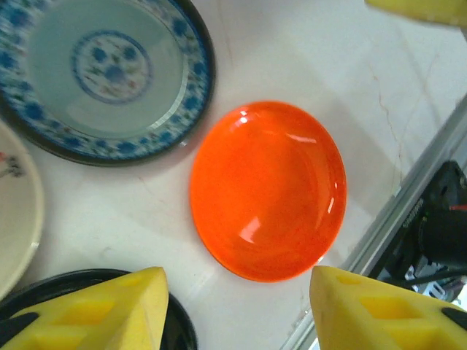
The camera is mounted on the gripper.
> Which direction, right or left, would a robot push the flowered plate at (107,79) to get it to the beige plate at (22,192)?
Left.
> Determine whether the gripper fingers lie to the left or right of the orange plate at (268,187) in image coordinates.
Left.
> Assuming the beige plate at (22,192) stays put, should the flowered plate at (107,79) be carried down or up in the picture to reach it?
Down.
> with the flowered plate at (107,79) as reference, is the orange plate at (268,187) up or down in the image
Down.
